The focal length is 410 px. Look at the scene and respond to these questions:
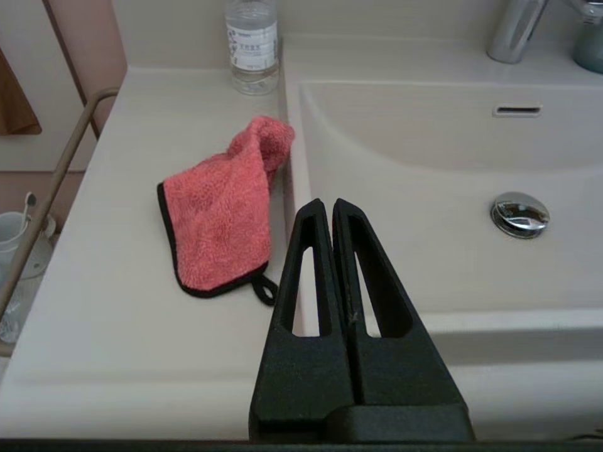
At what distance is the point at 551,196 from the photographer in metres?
0.522

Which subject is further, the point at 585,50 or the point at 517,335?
the point at 585,50

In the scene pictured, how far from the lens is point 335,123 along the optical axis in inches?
21.60

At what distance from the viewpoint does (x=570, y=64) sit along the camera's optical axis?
1.935 feet

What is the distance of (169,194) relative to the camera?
38.6 cm

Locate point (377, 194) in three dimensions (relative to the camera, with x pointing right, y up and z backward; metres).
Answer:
(0.096, 0.040, -0.523)

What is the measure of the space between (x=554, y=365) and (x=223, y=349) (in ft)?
0.889

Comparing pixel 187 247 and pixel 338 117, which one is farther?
pixel 338 117

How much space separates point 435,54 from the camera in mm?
583

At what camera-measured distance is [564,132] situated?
21.86 inches

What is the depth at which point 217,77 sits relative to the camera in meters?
0.614

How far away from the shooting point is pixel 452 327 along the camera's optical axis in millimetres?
295

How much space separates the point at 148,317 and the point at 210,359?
0.067 meters

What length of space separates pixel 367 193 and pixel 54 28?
0.503m

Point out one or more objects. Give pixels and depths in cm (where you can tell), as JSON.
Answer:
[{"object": "towel", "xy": [219, 210], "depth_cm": 34.7}, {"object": "basin", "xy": [455, 263]}, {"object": "counter", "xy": [109, 314], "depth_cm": 34.1}]

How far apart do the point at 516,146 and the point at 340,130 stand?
0.797ft

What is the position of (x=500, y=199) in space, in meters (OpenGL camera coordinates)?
(0.252, 0.034, -0.521)

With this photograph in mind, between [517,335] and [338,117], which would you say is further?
[338,117]
